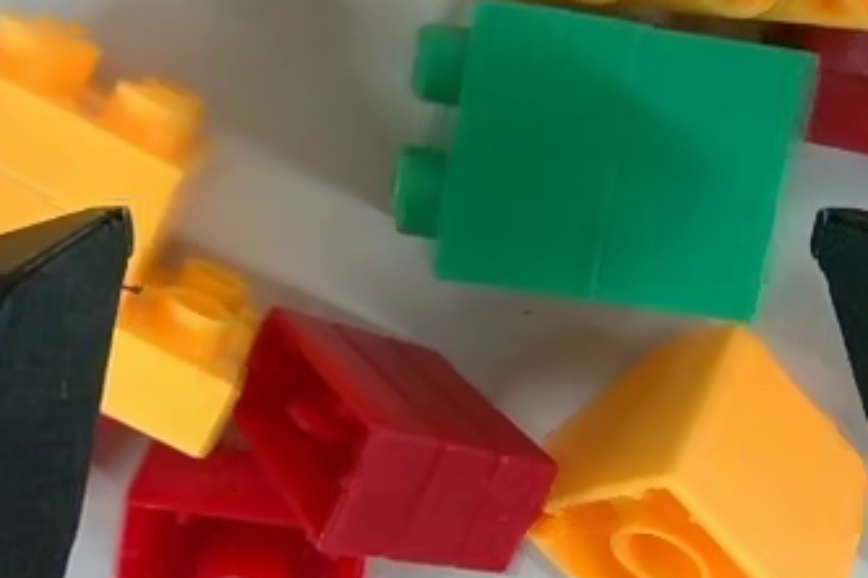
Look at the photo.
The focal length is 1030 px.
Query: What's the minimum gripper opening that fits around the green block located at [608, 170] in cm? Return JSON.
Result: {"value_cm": 3.6}
